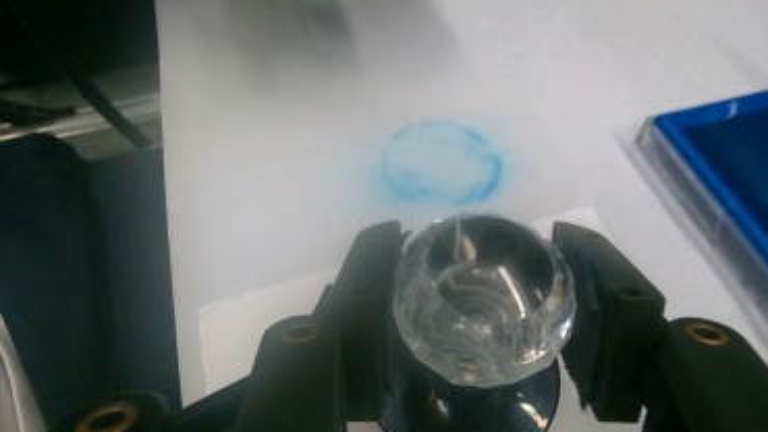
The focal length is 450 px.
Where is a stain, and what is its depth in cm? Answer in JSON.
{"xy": [441, 158], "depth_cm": 18.6}
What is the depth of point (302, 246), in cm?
16.2
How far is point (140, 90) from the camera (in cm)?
105.5
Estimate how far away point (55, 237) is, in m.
0.187
